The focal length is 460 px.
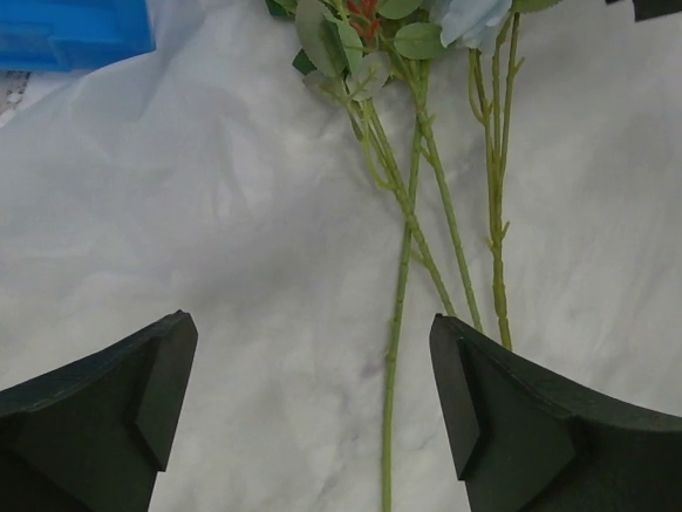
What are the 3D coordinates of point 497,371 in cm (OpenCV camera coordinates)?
(3.2, 2.4, 9.5)

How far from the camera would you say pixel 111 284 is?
0.794ft

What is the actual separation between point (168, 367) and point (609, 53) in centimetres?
37.0

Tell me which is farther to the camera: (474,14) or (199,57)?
(199,57)

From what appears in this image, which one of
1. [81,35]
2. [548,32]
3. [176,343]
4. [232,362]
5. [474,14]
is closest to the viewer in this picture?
[176,343]

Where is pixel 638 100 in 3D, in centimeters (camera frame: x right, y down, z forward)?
(22.0, -11.6, 34.5)

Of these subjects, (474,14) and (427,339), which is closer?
(474,14)

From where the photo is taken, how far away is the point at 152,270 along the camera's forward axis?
9.75 inches

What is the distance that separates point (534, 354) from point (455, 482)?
0.100 meters

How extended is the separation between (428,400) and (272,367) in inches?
4.03

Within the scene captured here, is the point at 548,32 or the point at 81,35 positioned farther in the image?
the point at 548,32

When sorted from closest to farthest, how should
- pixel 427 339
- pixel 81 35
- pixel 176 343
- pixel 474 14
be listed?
pixel 176 343 → pixel 81 35 → pixel 474 14 → pixel 427 339

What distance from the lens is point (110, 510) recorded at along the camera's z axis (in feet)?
0.305

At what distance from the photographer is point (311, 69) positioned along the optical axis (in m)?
0.261

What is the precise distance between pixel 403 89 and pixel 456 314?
0.146 meters

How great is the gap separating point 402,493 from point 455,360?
19.8cm

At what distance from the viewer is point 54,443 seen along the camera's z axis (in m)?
0.074

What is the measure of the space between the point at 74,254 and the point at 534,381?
233mm

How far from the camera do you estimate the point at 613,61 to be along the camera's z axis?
1.113 feet

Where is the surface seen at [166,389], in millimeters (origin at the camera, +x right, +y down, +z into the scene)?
(-48, 37, 124)

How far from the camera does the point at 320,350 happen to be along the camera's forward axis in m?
0.272

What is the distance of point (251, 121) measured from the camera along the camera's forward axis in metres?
0.265

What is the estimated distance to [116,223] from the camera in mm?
244
